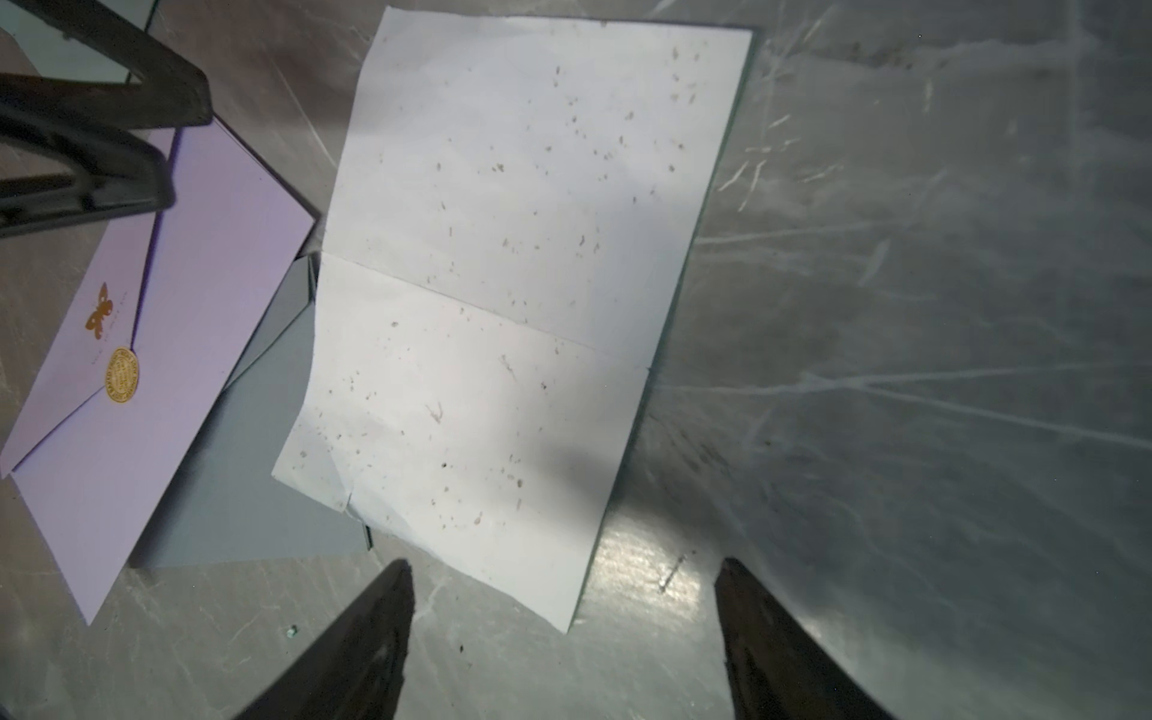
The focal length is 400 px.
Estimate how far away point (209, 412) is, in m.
0.18
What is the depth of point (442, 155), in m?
0.14
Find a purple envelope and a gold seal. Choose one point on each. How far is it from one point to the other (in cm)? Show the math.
Purple envelope: at (186, 271), depth: about 18.0 cm
Gold seal: at (122, 376), depth: about 19.0 cm
Difference in the image plane: about 5.9 cm
Depth difference = 19.0 - 18.0 = 1.0 cm
Total distance = sqrt(difference in the image plane^2 + depth difference^2) = sqrt(5.9^2 + 1.0^2) = 6.0 cm
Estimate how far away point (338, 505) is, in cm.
16.3
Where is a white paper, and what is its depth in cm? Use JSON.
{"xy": [537, 133], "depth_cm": 12.9}
